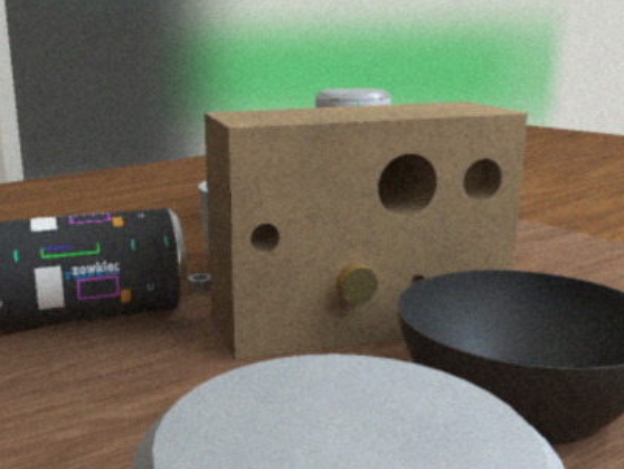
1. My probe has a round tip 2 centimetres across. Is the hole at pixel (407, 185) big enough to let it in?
Yes.
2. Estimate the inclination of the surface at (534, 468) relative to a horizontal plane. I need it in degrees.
0°.
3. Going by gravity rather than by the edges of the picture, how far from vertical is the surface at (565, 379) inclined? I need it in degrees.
9°.
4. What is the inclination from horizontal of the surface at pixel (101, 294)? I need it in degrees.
75°.
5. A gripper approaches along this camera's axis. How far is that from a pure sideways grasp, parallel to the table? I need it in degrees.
16°.
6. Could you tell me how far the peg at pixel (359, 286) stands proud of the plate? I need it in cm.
1 centimetre.
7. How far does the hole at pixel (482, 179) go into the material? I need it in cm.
2 centimetres.
